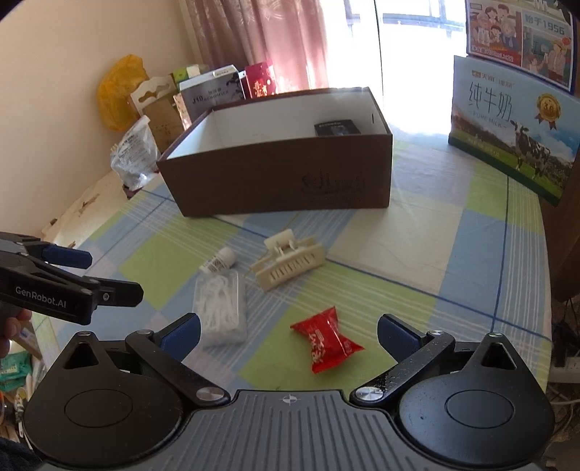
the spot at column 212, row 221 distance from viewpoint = 43.6 centimetres
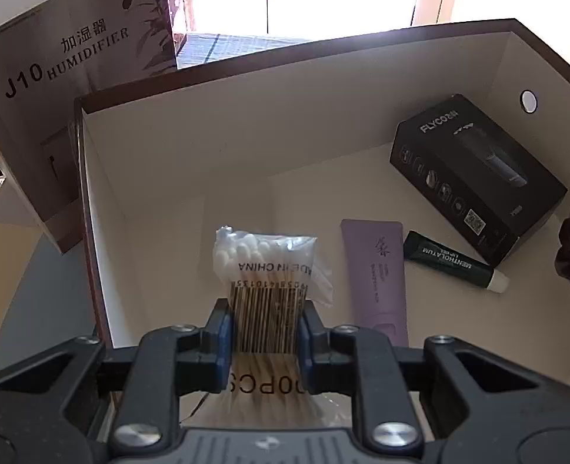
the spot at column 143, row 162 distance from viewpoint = 27.7 centimetres
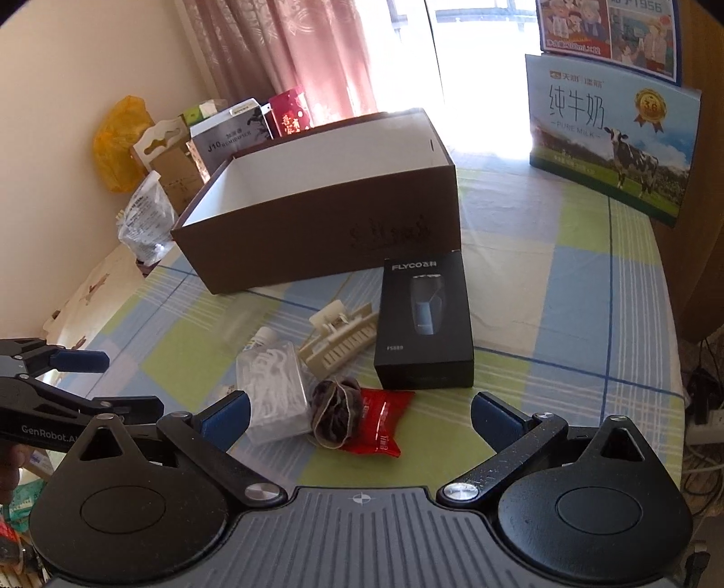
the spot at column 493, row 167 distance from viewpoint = 51.4 centimetres
